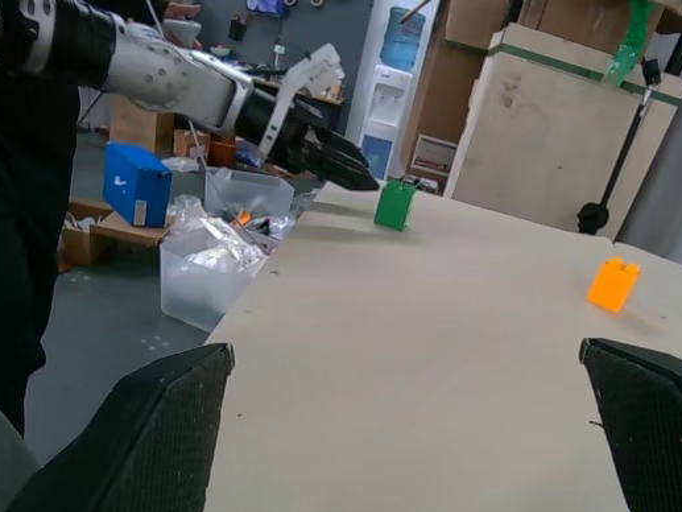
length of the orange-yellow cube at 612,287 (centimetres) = 4.7
